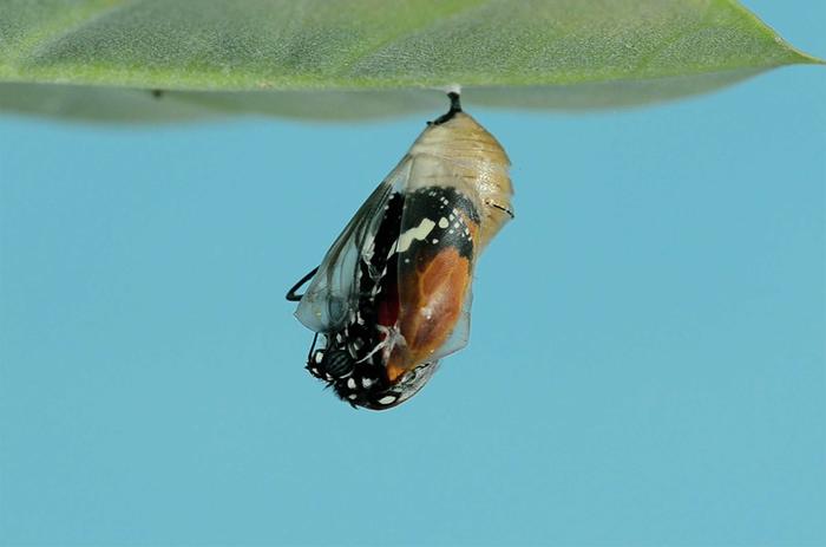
The developing butterfly inside chrysalis at column 407, row 265 — how wide is it in reality?
11 mm
How long is the developing butterfly inside chrysalis at column 407, row 265 please?
23 mm
